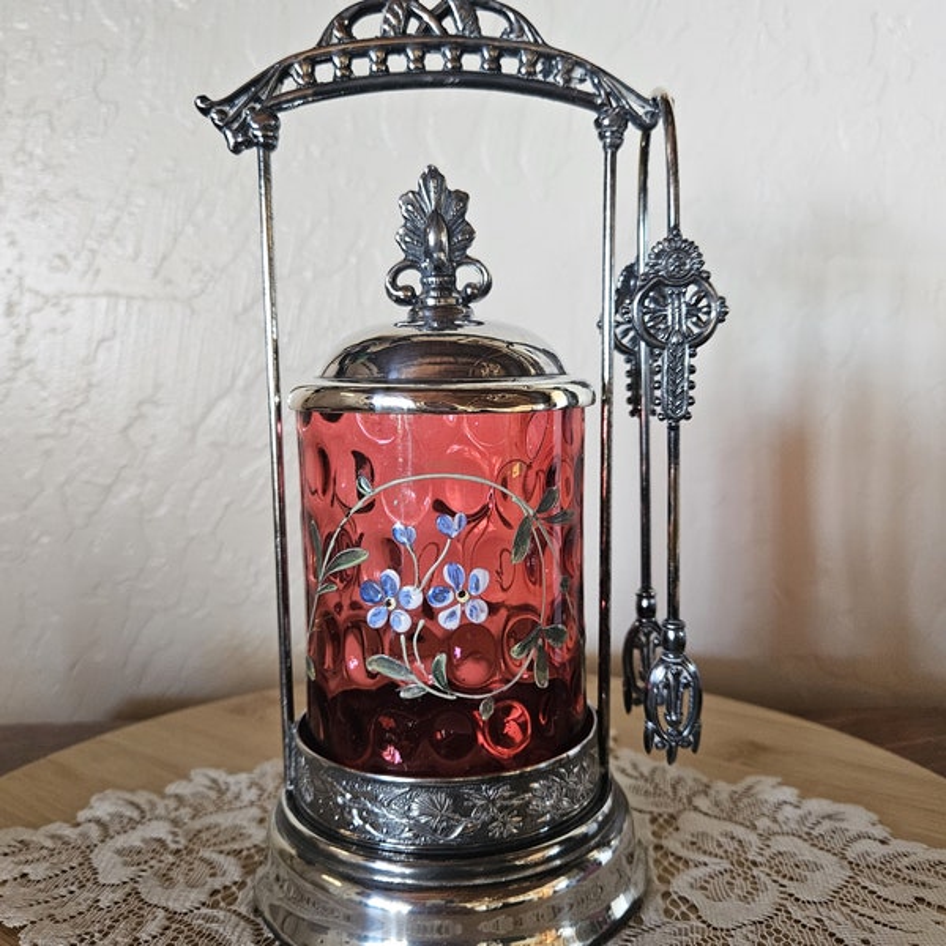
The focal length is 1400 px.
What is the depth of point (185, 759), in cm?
52.0
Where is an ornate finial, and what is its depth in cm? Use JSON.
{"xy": [435, 254], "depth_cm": 41.4}
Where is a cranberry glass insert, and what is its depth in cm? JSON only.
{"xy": [443, 588], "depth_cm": 40.1}
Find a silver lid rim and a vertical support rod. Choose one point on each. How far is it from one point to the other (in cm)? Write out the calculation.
Silver lid rim: pixel (440, 394), depth ≈ 38.9 cm
Vertical support rod: pixel (276, 459), depth ≈ 42.3 cm
Offset in the image plane ≈ 5.3 cm
Depth offset = 42.3 − 38.9 = 3.4 cm
Straight-line distance = √(offset in the image plane² + depth offset²) = √(5.3² + 3.4²) = 6.3 cm
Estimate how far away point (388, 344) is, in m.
0.40
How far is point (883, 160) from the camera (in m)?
0.57
